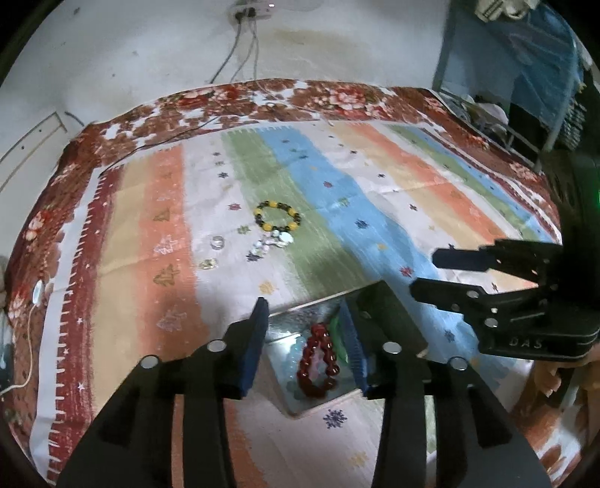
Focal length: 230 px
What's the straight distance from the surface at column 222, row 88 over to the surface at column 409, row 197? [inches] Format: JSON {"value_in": 35.2}
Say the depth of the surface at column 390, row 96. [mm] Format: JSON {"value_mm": 914}
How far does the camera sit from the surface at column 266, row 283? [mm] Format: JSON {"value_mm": 293}
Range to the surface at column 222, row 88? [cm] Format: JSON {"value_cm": 78.7}
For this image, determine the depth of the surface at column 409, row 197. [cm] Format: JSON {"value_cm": 45.8}
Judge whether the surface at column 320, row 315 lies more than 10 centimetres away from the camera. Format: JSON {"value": true}
